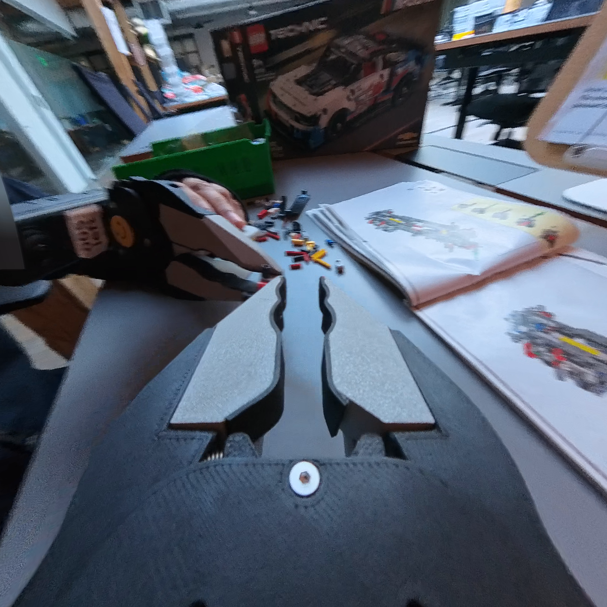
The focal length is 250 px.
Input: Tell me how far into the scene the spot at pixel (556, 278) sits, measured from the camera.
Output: Estimated at 9.2 in.
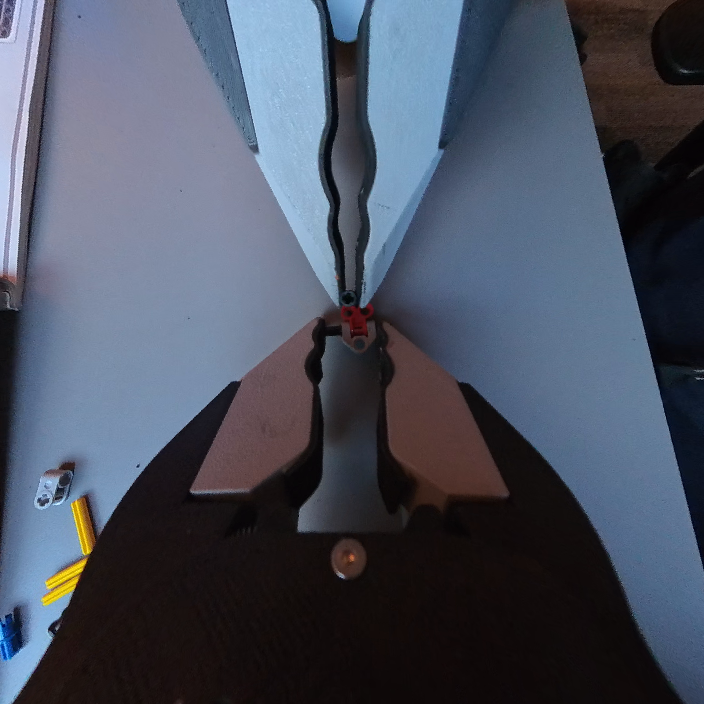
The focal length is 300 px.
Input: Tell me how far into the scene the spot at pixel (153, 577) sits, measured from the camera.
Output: Estimated at 2.0 in.
